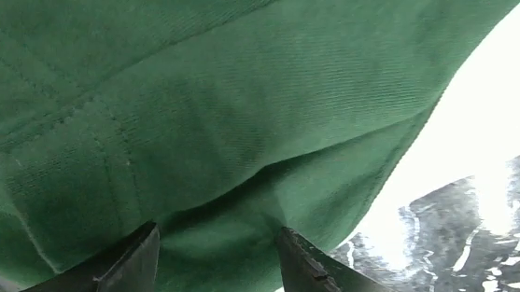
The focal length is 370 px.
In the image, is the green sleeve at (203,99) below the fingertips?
No.
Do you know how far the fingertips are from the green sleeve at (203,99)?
Measured from the fingertips, the green sleeve at (203,99) is 0.064 metres away.
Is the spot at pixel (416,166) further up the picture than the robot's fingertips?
Yes.
